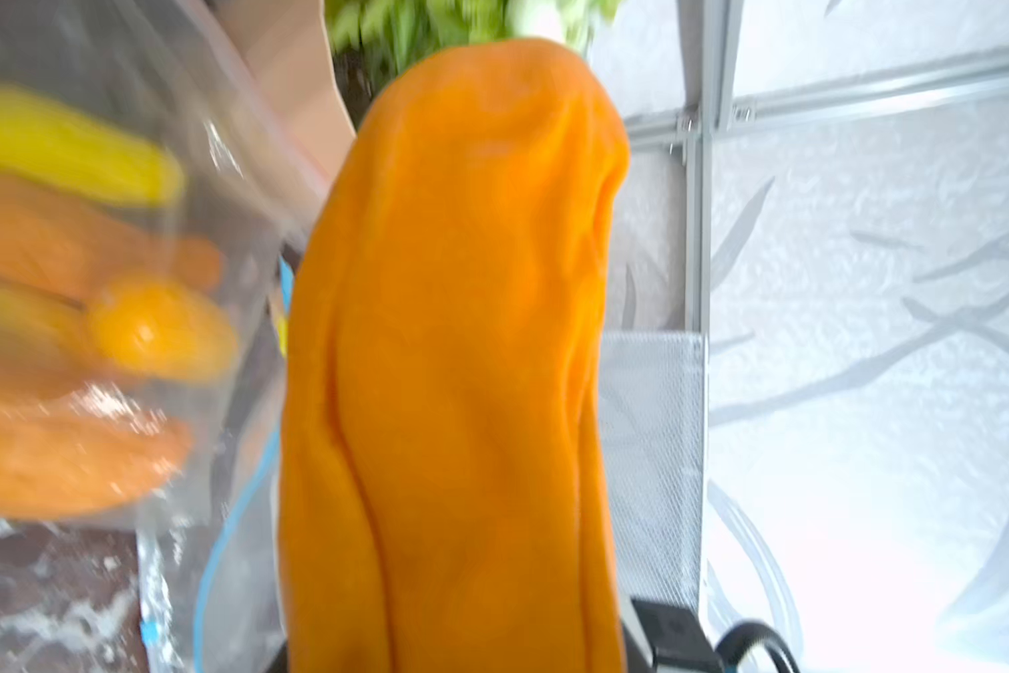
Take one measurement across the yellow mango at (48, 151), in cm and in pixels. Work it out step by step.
Real span ≈ 4.3 cm
Edge pixels: (39, 182), (63, 104)
Apparent span = √((63 − 39)² + (182 − 104)²) = 82 px
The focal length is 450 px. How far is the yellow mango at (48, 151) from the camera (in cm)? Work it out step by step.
Depth = focal length × real span / apparent span = 450 × 4.3 / 82 = 23.6 cm
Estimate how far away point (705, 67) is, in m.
0.452
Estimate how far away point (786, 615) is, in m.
0.565
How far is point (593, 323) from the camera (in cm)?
6.9
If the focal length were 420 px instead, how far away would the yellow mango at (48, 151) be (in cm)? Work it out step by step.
Depth = focal length × real span / apparent span = 420 × 4.3 / 82 = 22.0 cm
